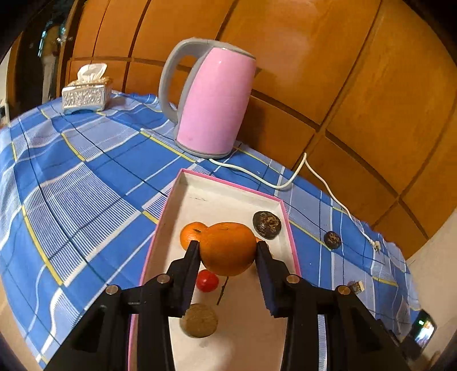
Does the small pale round fruit at pixel (199, 322) fail to be nearer the camera than the pink kettle? Answer in JSON.

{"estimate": "no"}

If a fog effect that thickens with distance were added to this image, which of the small pale round fruit at pixel (199, 322) or the pink kettle would look more washed out? Answer in JSON.

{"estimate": "the pink kettle"}

If a photographer sorted just the dark wrinkled fruit at pixel (267, 224) and the orange at pixel (227, 245) into near and far layers, would the orange at pixel (227, 245) go in the foreground or the background? Answer in JSON.

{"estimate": "the foreground"}

When rendering a z-buffer whose values increase with distance from the camera, which has the smaller value, the orange at pixel (227, 245) or the dark wrinkled fruit at pixel (267, 224)? Answer in JSON.

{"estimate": "the orange"}

If you read the image row by row starting at the top edge, which of the orange at pixel (227, 245) or the pink kettle comes up first? Answer in JSON.

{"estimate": "the pink kettle"}

